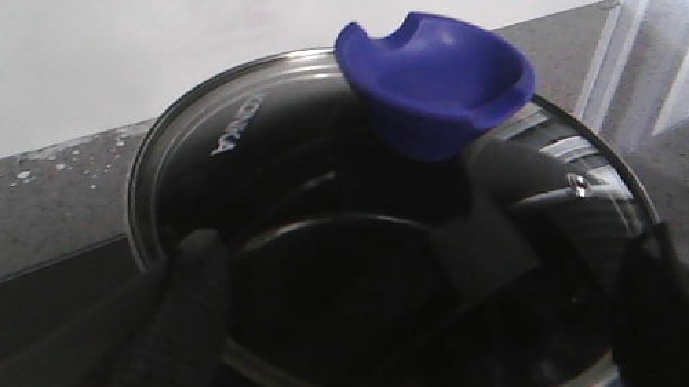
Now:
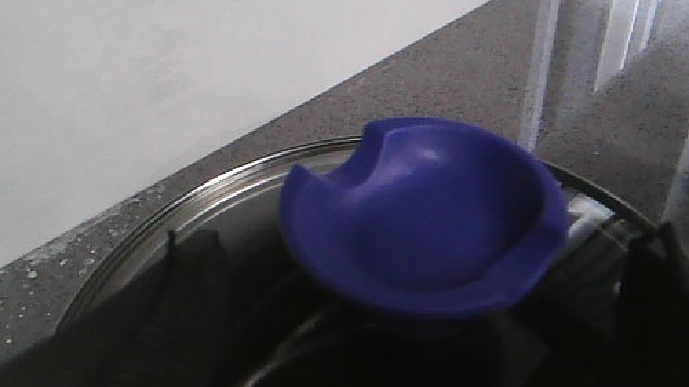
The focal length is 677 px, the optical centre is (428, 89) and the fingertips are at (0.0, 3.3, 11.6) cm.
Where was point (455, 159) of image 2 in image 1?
[465, 46]
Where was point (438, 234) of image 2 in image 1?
[441, 88]
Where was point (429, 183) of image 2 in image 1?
[443, 59]
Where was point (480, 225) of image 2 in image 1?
[471, 89]
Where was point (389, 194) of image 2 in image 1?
[413, 59]
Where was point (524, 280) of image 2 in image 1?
[487, 117]
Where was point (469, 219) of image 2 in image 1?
[464, 85]
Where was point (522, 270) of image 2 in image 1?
[489, 113]
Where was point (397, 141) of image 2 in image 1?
[428, 28]
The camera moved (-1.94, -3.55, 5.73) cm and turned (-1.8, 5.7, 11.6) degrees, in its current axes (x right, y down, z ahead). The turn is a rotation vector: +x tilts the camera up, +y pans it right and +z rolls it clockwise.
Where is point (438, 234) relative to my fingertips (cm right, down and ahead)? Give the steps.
Same point in image 1: (441, 88)
Lens distortion: small
With the camera's turn undone = (441, 88) rotated by (1.8, -5.7, -11.6) degrees = (371, 71)
Shift in y = 71 - 234 = -163 px
Pixels from centre = 71 - 89 = -18 px
Depth = (focal length × move down - pixels from centre × move ahead) / shift = (677 × (-3.55) - (-18) × 5.73) / (-163) = (-2403.35 - (-103.14)) / (-163) = -2300.21 / (-163) = 14.1 cm
Right of the camera = (x - centre x) × depth / focal length = (438 - 428) × 14.1 / 677 = 0.2 cm
Down from the camera = (y - centre y) × depth / focal length = (234 - 89) × 14.1 / 677 = 3.0 cm
From the fingertips = (right, down, depth) - fingertips = (0.2, 3.0, 14.1) - (0.0, 3.3, 11.6) = (0.2, -0.3, 2.5) cm
Between the fingers? no
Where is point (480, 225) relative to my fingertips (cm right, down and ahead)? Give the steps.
Same point in image 1: (471, 89)
Lens distortion: small
With the camera's turn undone = (471, 89) rotated by (1.8, -5.7, -11.6) degrees = (401, 66)
Shift in y = 66 - 225 = -159 px
Pixels from centre = 66 - 89 = -23 px
Depth = (focal length × move down - pixels from centre × move ahead) / shift = (677 × (-3.55) - (-23) × 5.73) / (-159) = (-2403.35 - (-131.79)) / (-159) = -2271.56 / (-159) = 14.3 cm
Right of the camera = (x - centre x) × depth / focal length = (480 - 428) × 14.3 / 677 = 1.1 cm
Down from the camera = (y - centre y) × depth / focal length = (225 - 89) × 14.3 / 677 = 2.9 cm
From the fingertips = (right, down, depth) - fingertips = (1.1, 2.9, 14.3) - (0.0, 3.3, 11.6) = (1.1, -0.4, 2.7) cm
Between the fingers? no
